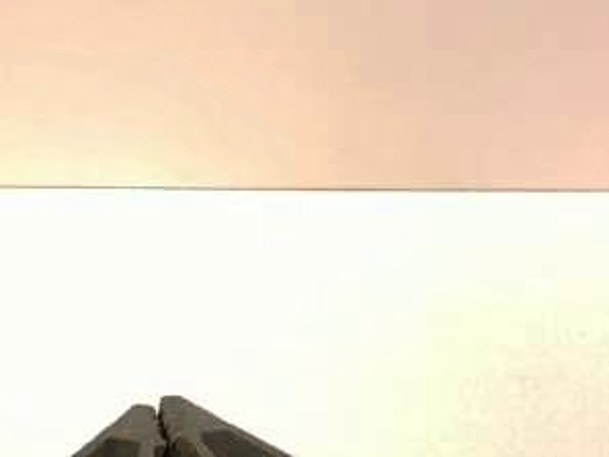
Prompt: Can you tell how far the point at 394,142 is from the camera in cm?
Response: approximately 59.5 cm

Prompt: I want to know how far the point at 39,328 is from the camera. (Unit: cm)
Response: approximately 53.3 cm

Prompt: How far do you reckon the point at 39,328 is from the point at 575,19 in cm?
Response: approximately 35.8 cm

